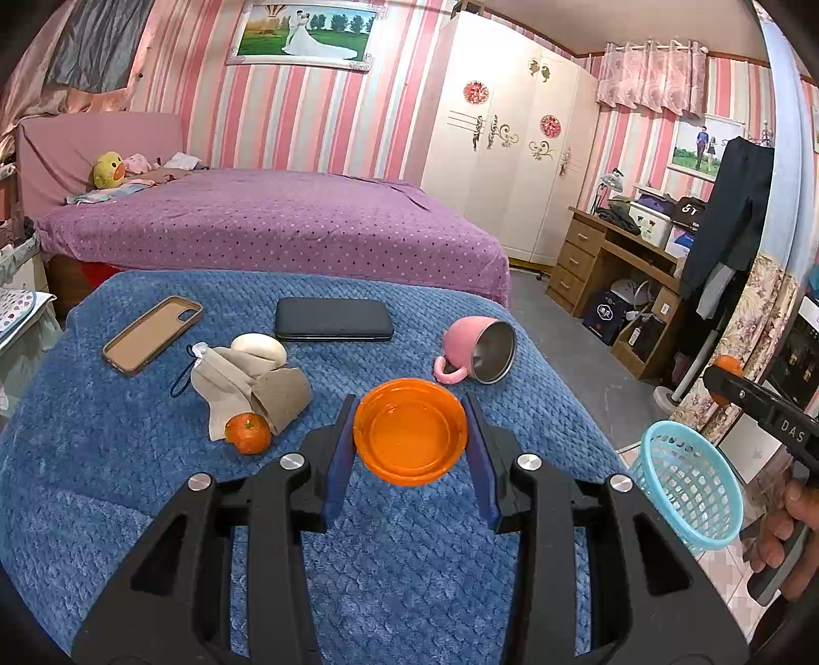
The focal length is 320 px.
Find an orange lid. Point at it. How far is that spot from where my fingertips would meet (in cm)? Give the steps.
Where the fingertips would meet: at (408, 408), depth ~ 13.1 cm
Orange lid: at (411, 431), depth ~ 11.1 cm
Forward = object depth - fingertip depth = 11.1 - 13.1 = -2.0 cm
Right of the fingertips ~ 0.1 cm
Down from the fingertips ~ 0.4 cm
Distance = sqrt(forward**2 + right**2 + down**2) = sqrt((-2.0)**2 + 0.1**2 + 0.4**2) = 2.0 cm
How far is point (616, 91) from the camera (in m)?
1.772
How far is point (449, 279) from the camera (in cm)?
112.6
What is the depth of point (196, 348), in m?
0.241
